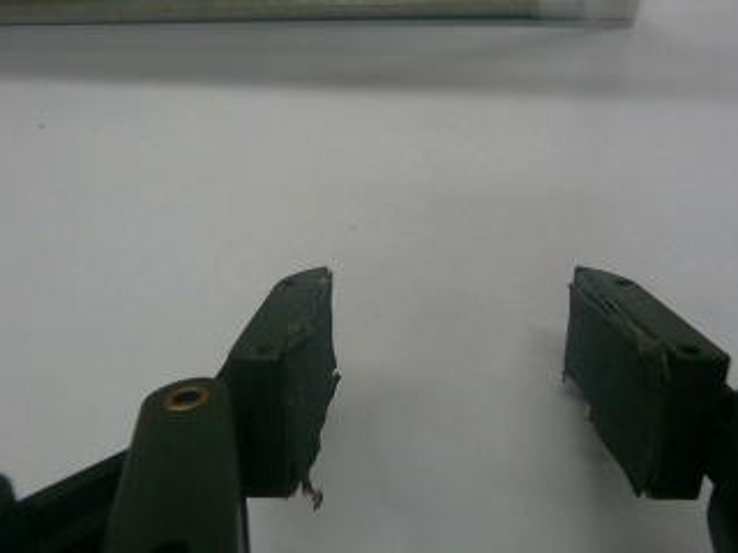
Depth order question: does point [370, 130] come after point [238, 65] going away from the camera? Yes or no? no
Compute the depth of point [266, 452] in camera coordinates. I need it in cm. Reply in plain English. In this image, the depth of point [266, 452] is roughly 7 cm.
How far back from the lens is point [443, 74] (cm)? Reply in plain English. The scene depth at point [443, 74] is 18 cm.
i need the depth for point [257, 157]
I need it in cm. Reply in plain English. The depth of point [257, 157] is 18 cm.
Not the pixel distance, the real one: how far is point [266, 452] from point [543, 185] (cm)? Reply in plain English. The estimated distance from point [543, 185] to point [266, 452] is 11 cm.
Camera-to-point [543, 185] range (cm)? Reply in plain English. Looking through the camera, point [543, 185] is about 14 cm away.
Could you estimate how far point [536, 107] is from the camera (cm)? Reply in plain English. From the look of it, point [536, 107] is 16 cm from the camera.
